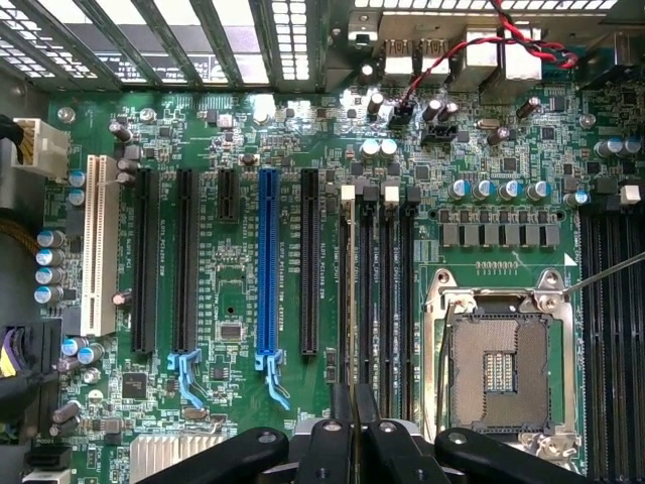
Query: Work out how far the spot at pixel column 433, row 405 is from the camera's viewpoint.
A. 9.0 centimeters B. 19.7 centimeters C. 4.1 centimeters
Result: B. 19.7 centimeters
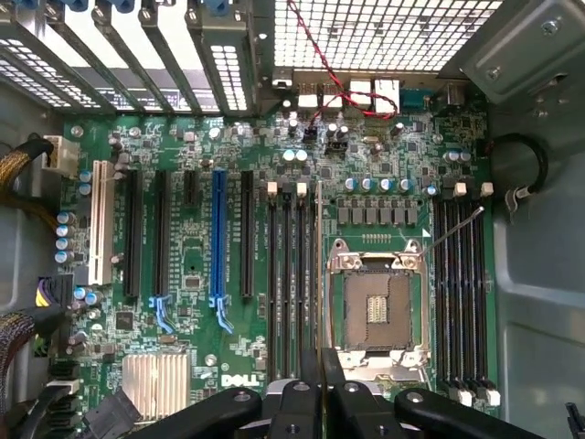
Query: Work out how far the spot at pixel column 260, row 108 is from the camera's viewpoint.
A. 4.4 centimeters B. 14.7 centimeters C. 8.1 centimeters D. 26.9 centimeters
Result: D. 26.9 centimeters
